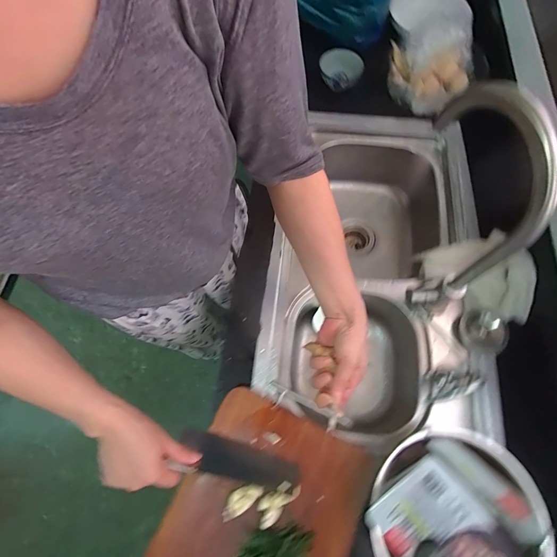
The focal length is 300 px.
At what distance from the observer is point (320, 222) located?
385mm

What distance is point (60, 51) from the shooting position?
15.9cm

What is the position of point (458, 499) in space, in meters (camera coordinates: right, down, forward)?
(0.243, 0.299, 0.402)

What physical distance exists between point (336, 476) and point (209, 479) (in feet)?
0.687

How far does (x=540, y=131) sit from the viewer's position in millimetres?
309

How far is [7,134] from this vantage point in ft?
0.565

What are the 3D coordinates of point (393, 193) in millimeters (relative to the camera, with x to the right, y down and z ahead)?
(338, -249, 877)

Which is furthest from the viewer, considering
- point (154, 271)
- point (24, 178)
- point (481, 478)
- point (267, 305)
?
point (267, 305)

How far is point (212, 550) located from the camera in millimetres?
434

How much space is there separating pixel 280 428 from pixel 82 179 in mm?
459

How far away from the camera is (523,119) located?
318 mm

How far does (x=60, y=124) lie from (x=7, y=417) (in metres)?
1.742

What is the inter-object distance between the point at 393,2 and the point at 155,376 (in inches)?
60.49

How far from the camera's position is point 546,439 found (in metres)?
0.541

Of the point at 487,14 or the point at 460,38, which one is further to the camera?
the point at 487,14

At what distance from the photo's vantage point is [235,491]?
18.30 inches

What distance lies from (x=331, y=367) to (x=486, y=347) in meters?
0.349

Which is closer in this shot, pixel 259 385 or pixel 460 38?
pixel 259 385

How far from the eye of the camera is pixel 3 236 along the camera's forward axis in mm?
215

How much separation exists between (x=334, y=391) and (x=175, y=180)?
0.325 meters

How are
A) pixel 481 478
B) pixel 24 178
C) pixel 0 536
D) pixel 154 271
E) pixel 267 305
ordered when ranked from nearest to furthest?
pixel 24 178, pixel 154 271, pixel 481 478, pixel 267 305, pixel 0 536

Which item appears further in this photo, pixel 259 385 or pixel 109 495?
pixel 109 495

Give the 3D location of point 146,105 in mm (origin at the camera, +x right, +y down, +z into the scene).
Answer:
(-89, -116, 200)
